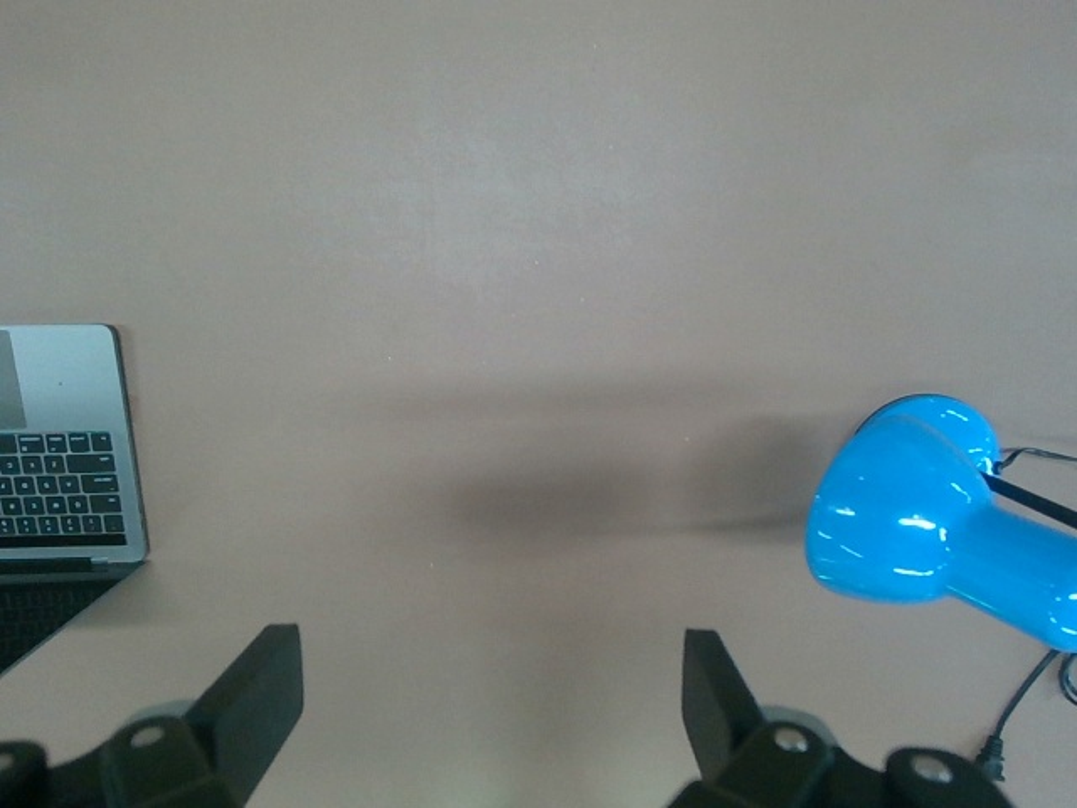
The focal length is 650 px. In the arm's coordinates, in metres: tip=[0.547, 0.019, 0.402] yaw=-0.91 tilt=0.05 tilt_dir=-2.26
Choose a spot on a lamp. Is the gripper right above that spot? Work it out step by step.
Lamp: at (906, 520)
Where the gripper would land: (520, 397)
Error right in the image ~ 0.207 m
Error up in the image ~ -0.033 m
Image right, in the arm's axes = (cos(yaw), sin(yaw)) = (cos(-0.91), sin(-0.91)) = (0.614, -0.790)
Image up, in the arm's axes = (-sin(yaw), cos(yaw)) = (0.790, 0.614)
Move = error right * image right + error up * image up = 0.207 * (0.614, -0.790) + (-0.033) * (0.790, 0.614) = (0.101, -0.184) m
Target = tip + move = (0.547, 0.019) + (0.101, -0.184) = (0.648, -0.165) m
Distance to move = sqrt(0.101**2 + (-0.184)**2) = 0.210 m
Lined up (within 0.02 m)? 0.210 >= 0.02, so no
